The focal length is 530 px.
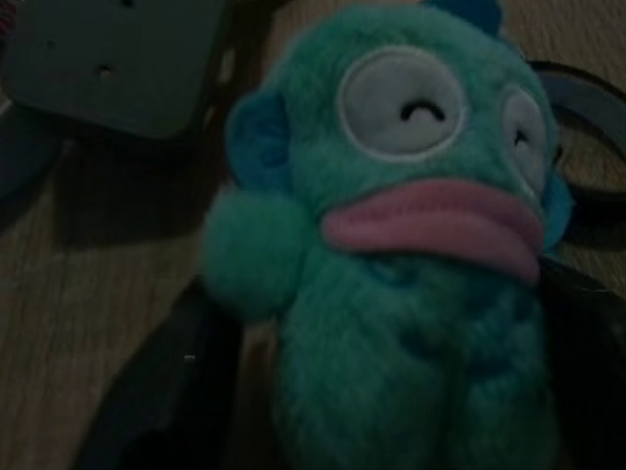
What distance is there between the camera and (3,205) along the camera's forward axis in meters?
0.155

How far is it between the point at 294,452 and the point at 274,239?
0.105ft

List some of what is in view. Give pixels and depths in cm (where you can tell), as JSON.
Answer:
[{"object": "teal plush", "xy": [406, 251], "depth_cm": 8.2}, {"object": "grey bracket", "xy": [129, 13], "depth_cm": 12.9}, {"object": "black tape ring", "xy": [606, 141]}]

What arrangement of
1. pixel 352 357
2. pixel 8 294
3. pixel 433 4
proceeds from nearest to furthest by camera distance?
1. pixel 352 357
2. pixel 433 4
3. pixel 8 294

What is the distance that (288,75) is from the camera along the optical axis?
9.4cm

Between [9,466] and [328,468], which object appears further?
[9,466]

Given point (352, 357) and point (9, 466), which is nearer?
point (352, 357)

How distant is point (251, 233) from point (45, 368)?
0.252 feet

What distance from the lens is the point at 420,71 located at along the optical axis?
8.7 centimetres

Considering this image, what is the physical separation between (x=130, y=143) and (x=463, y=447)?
10.4cm

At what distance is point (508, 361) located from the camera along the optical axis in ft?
0.265

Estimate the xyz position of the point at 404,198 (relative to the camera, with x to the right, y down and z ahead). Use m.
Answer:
(0.015, -0.006, 0.084)

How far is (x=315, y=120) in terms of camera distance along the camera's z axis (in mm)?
89

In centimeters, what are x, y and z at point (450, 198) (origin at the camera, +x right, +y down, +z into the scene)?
(2.2, -0.6, 8.2)

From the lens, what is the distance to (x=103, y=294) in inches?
5.42

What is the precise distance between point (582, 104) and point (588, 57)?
0.024m

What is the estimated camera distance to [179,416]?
0.228ft

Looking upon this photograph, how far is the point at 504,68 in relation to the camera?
0.091 metres
